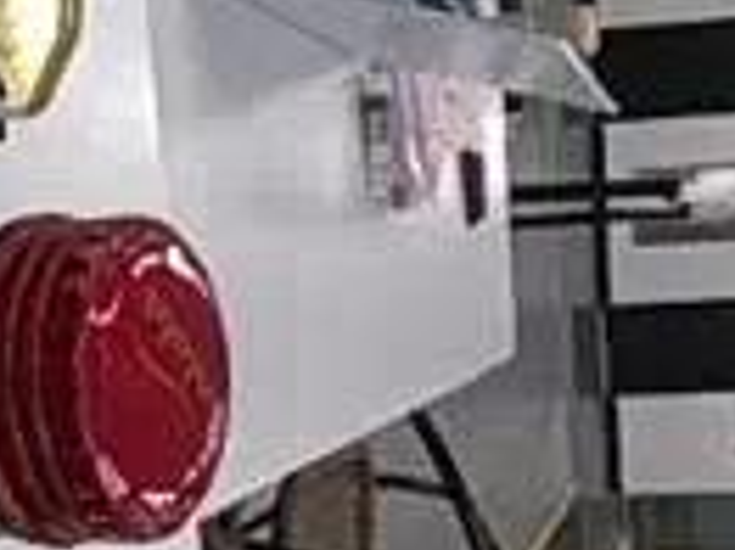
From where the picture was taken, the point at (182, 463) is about 5.7 inches away.
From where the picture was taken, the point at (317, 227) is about 38.5 inches away.
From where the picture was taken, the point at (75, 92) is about 15.9 inches away.
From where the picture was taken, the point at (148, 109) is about 17.8 inches away.
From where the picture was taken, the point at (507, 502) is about 239.3 inches away.
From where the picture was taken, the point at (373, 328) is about 43.4 inches away.
